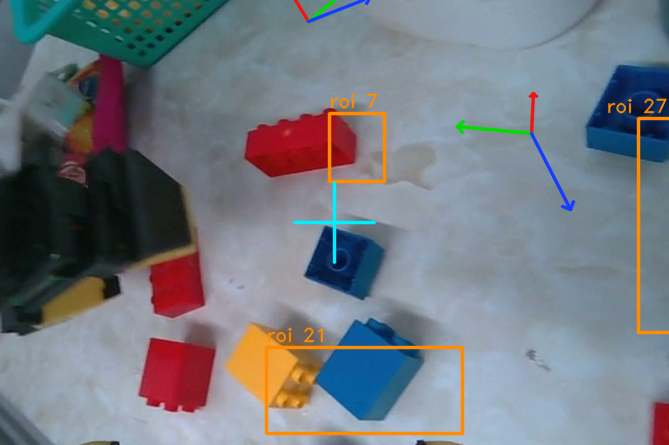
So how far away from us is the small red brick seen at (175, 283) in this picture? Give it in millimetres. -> Roughly 341 mm
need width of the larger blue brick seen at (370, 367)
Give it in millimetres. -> Roughly 40 mm
